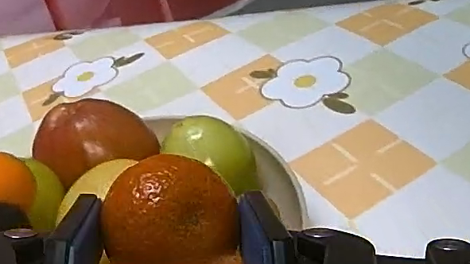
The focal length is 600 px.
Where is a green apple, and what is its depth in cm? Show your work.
Position in the image: (204, 137)
Endpoints: (175, 125), (257, 174)
Apparent size = sqrt((257 - 175)^2 + (174 - 125)^2) = 96 px
True size ≈ 4.4 cm
Depth = focal length * true size / apparent size = 600 * 4.4 / 96 = 27.5 cm
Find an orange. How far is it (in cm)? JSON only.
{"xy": [168, 216], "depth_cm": 13.0}
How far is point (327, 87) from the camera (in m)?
0.356
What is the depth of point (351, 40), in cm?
39.3
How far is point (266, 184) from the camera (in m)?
0.268
